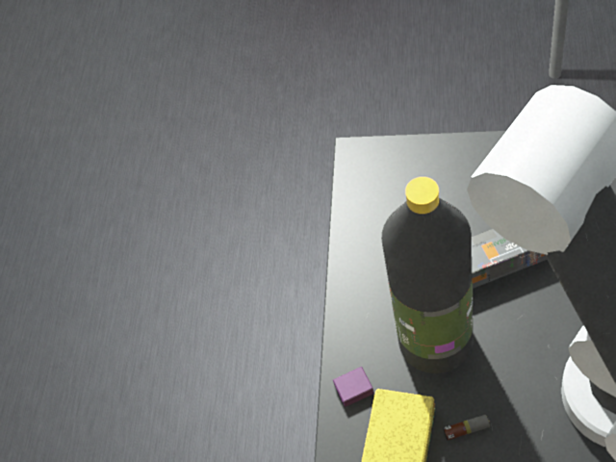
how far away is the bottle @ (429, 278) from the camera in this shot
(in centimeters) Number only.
90.2

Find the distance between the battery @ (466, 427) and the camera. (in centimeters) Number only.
103.6

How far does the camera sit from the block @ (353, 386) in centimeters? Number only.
108.0

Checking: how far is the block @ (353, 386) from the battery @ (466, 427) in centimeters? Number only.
13.6

